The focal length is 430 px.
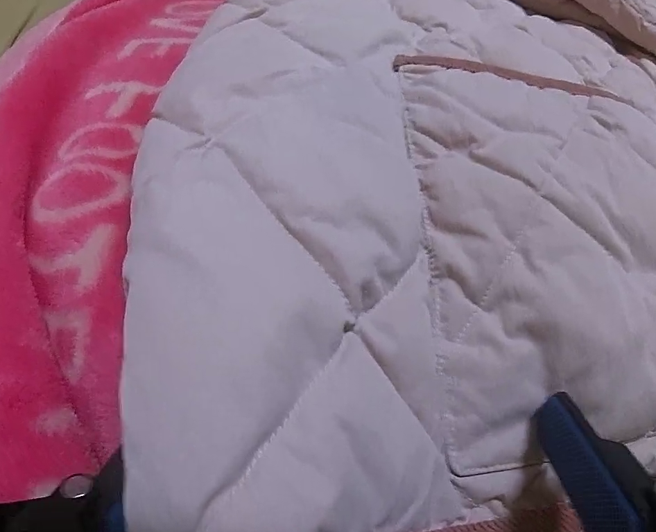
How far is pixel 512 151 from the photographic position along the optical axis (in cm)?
13.3

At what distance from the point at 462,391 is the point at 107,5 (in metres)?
0.33

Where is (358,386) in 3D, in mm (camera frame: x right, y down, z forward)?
(7, 27, 93)

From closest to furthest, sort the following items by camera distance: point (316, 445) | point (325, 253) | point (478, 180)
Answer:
point (316, 445)
point (325, 253)
point (478, 180)

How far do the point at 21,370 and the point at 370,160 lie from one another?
0.12 m

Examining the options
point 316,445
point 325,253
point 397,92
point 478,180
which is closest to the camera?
point 316,445

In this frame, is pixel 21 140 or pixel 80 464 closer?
pixel 80 464

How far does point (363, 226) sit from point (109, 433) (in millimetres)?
93

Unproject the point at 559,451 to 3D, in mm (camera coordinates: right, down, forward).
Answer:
(56, 46, 87)

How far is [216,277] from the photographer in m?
0.10

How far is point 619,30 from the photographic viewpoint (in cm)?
24.8

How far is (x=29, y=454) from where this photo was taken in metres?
0.09

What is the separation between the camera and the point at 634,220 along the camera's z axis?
0.402ft

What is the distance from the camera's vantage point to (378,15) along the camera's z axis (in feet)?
0.65

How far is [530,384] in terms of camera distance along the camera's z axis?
10.1 cm

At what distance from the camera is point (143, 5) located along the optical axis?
9.20 inches

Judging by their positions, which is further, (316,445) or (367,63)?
(367,63)

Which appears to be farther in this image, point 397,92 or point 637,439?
point 397,92

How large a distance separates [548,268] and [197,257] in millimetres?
96

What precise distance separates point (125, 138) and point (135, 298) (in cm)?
9.8

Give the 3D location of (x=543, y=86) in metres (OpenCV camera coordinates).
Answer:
(0.093, -0.082, 0.160)

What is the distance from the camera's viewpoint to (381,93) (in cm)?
14.7

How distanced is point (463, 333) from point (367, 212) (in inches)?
1.63
